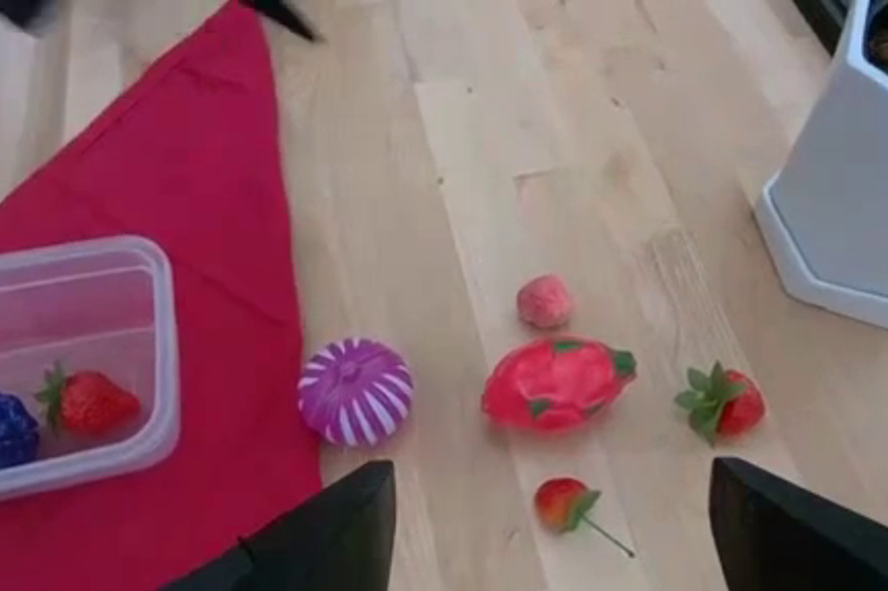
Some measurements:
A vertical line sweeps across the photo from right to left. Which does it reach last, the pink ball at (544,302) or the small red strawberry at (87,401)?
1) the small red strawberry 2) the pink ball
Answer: 1
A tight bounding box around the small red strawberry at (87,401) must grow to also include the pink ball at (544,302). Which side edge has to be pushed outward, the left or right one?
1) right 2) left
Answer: 1
